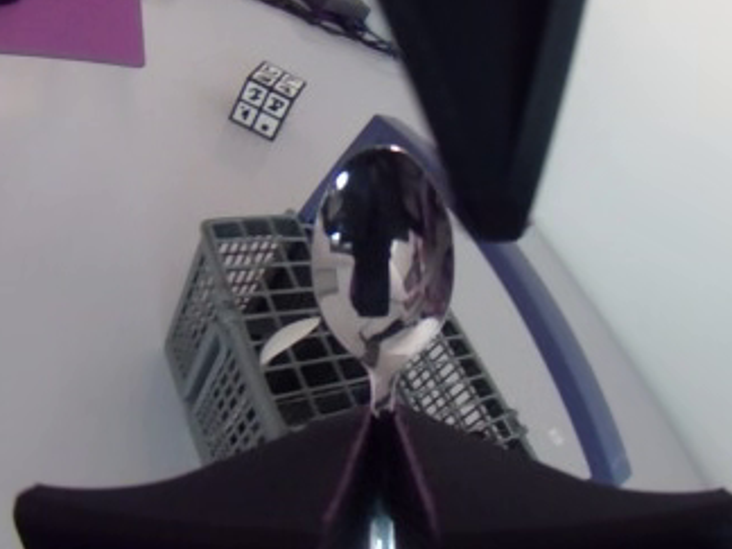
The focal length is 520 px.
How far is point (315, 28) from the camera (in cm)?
90.2
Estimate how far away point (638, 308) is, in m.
0.69
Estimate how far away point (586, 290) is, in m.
0.75
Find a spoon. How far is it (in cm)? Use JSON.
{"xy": [380, 251], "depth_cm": 9.5}
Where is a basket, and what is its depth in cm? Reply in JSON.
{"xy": [245, 242], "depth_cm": 27.9}
